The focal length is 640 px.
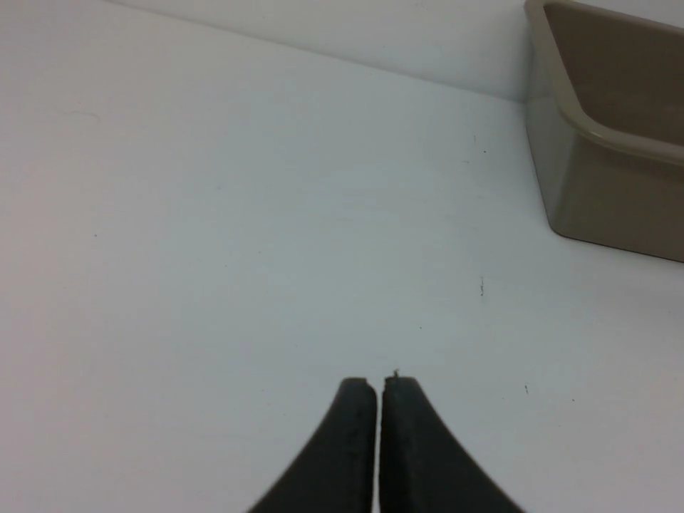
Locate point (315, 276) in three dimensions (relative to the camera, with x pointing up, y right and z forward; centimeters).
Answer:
(-1.1, -1.4, 34.6)

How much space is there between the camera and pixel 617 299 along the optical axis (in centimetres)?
38.4

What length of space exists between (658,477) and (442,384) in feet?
0.35

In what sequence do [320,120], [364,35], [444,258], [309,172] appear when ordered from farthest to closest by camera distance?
1. [364,35]
2. [320,120]
3. [309,172]
4. [444,258]

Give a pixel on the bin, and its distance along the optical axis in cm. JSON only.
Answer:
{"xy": [635, 213], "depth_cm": 39.3}

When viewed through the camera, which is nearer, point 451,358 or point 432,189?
point 451,358

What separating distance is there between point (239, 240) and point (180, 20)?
276 millimetres

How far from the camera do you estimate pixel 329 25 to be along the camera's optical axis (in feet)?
1.77

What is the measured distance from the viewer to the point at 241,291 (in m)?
0.33

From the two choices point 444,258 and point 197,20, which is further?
point 197,20

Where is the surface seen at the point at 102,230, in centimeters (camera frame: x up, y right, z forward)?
(1.3, -12.3, 33.9)

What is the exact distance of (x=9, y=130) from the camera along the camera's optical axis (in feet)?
1.26

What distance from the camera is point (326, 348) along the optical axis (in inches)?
12.18

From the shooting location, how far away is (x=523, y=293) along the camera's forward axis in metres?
0.37

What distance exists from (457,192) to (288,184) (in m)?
0.12

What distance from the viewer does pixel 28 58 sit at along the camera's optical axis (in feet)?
1.47

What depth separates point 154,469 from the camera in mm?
248

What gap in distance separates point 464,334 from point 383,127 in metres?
0.21
